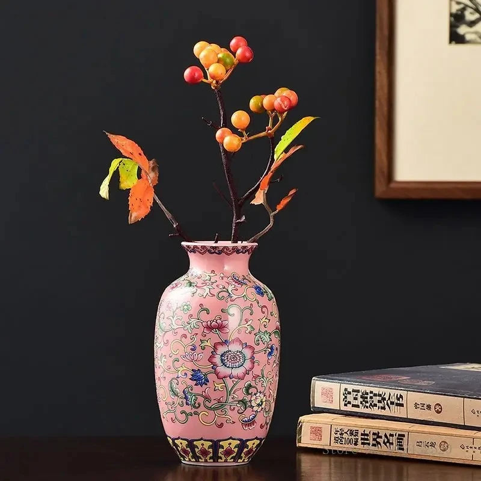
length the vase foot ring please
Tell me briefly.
I'd guess 0.06 meters.

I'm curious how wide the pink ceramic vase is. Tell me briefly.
About 0.11 meters across.

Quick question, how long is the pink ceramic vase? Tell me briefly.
Approximately 0.20 meters.

